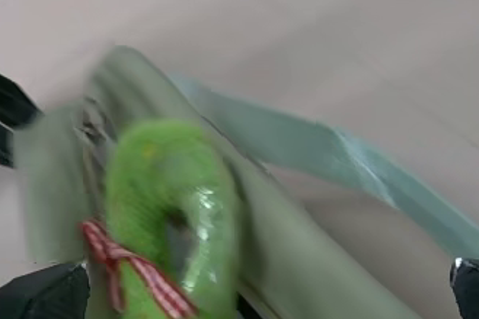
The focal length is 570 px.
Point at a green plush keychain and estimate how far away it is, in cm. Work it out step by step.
Pixel: (169, 179)
Edges: (114, 258), (238, 258)
Size in pixels = 238 - 114 = 124 px
True size: about 3.8 cm
Depth = focal length * true size / size in pixels = 570 * 3.8 / 124 = 17.5 cm
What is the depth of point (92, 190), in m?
0.200
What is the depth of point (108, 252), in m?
0.178
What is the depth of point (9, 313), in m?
0.075
